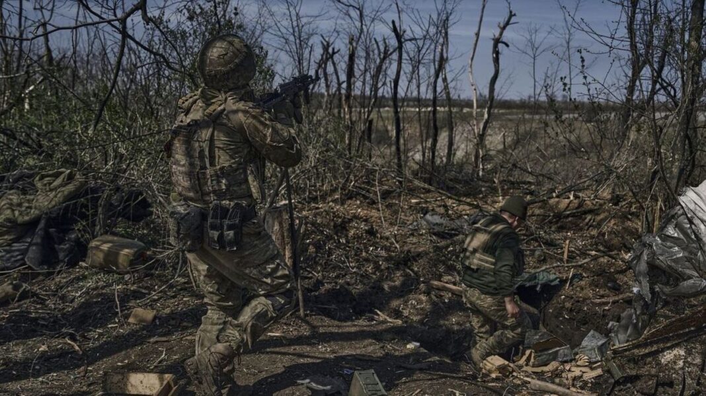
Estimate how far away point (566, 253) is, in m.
7.02
